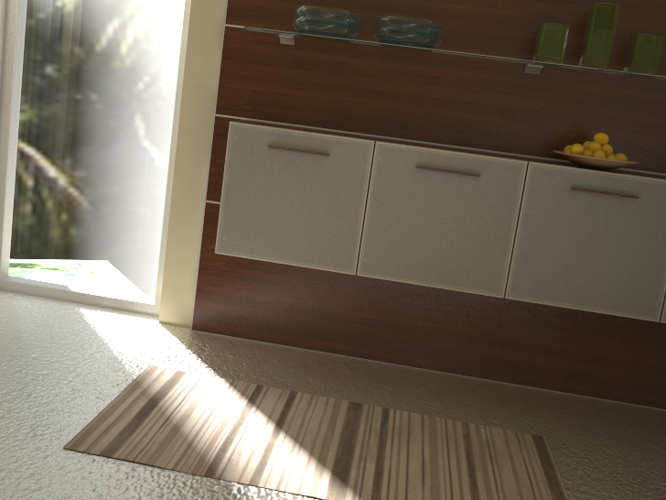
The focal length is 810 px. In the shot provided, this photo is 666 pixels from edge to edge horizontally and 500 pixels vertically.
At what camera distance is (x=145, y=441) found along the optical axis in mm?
2657

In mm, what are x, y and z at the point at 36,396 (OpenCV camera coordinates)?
(-1073, 528, 2889)

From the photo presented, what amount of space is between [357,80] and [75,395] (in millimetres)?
1803

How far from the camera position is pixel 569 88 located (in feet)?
11.7

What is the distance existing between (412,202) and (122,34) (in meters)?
1.66

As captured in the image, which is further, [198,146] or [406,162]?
[198,146]

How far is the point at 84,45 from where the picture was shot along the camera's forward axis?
153 inches

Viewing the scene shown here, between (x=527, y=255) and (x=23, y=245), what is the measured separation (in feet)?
8.16

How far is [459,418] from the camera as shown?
10.8ft

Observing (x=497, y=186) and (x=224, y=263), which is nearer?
(x=497, y=186)

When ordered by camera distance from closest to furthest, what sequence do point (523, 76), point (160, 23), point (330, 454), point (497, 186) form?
point (330, 454) → point (497, 186) → point (523, 76) → point (160, 23)

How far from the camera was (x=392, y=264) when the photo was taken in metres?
3.41

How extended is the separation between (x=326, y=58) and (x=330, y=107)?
0.22 m

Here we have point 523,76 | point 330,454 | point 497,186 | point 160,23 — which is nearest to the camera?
point 330,454

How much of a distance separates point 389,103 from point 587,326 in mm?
1342

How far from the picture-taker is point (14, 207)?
13.3ft

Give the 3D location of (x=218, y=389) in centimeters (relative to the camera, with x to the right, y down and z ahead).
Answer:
(-45, 55, 320)

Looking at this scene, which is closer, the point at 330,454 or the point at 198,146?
the point at 330,454

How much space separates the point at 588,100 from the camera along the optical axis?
11.7 ft

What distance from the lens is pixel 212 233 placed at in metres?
3.81

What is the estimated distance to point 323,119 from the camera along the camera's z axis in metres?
3.67

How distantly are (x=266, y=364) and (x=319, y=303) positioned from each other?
0.41m

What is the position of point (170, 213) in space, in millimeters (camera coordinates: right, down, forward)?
(-780, -174, 3856)
